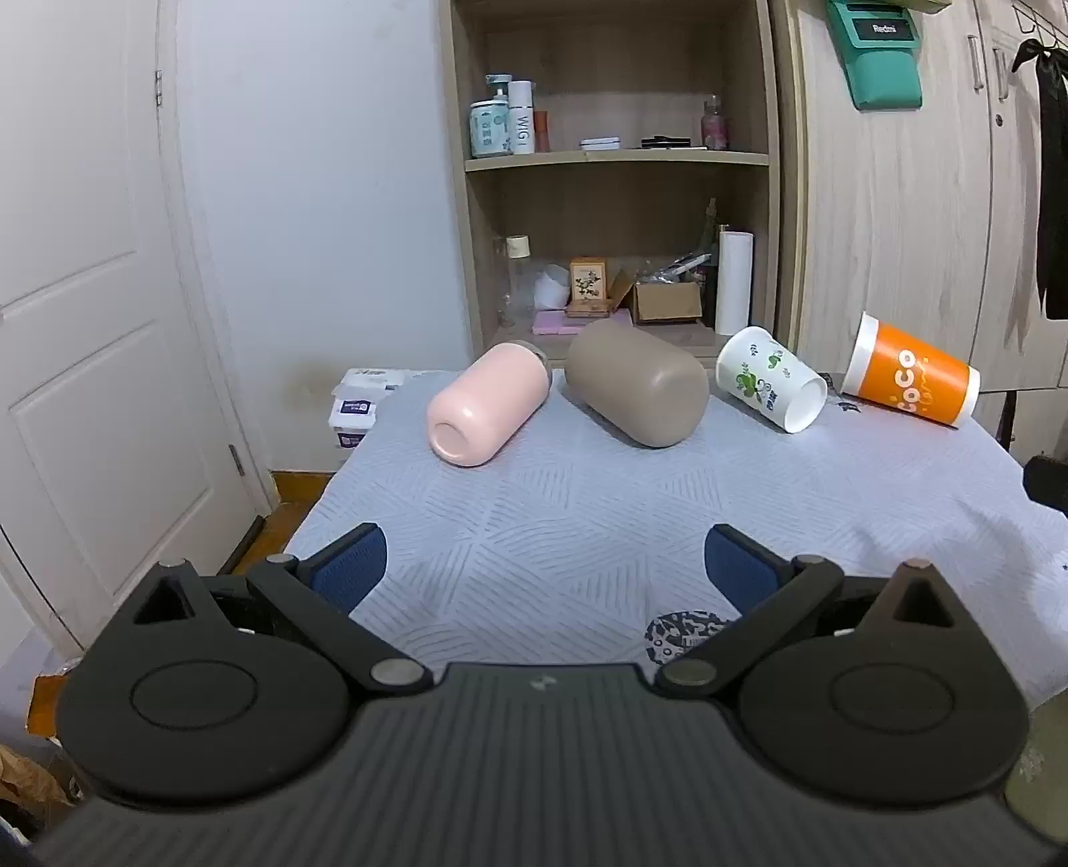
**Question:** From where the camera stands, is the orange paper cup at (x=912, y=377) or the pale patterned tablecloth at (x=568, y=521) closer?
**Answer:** Closer: the pale patterned tablecloth

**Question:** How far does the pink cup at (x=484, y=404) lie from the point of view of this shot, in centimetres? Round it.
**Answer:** Estimated at 35 cm.

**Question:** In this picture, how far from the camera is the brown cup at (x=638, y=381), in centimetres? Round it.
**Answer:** Roughly 35 cm.

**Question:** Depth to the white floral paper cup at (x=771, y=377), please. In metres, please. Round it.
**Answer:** About 0.37 m from the camera.

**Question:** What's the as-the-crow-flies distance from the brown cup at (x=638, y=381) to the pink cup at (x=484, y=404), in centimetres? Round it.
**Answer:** That's roughly 11 cm.

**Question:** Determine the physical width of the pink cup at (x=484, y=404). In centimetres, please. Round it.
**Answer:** Best guess: 6 cm.

